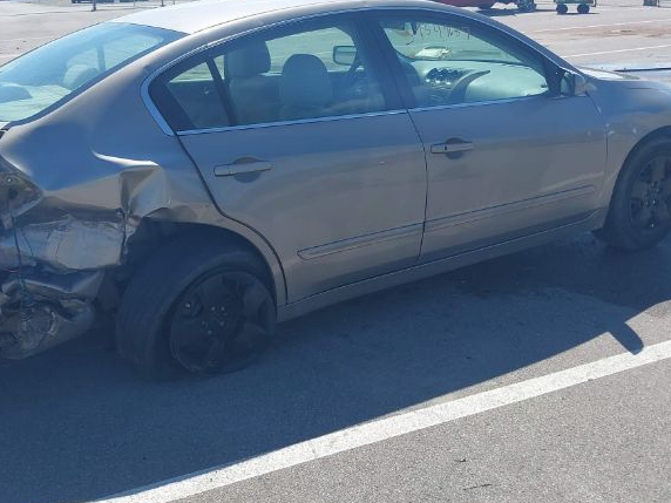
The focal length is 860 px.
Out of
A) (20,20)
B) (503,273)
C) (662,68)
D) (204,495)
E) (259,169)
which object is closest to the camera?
(204,495)

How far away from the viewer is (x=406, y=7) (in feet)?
14.5

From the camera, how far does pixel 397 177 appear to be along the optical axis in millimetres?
4164

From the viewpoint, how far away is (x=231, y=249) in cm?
377

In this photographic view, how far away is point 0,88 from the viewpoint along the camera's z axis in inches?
163

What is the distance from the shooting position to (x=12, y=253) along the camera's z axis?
340 centimetres

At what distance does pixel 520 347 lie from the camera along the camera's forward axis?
423 centimetres

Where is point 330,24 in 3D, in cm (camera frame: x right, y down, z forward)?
(-3, -111, 417)

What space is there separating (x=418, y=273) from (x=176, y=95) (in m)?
1.57

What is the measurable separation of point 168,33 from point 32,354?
159 cm

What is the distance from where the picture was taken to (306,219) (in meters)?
3.94

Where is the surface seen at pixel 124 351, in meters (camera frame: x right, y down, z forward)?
(-0.92, 0.44, 3.75)

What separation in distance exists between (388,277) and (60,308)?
5.38ft

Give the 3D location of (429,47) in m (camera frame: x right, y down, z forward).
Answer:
(0.52, -1.12, 4.74)

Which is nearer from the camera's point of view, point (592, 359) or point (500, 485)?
point (500, 485)

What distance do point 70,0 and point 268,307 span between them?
1883 inches

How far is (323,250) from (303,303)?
28 centimetres

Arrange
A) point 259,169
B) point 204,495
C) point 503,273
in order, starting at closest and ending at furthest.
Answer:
point 204,495 < point 259,169 < point 503,273

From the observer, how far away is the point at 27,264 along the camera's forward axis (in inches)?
135

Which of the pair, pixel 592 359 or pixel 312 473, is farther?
pixel 592 359

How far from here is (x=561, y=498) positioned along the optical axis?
10.0ft

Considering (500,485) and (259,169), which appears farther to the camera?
(259,169)

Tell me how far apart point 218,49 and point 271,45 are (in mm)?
288
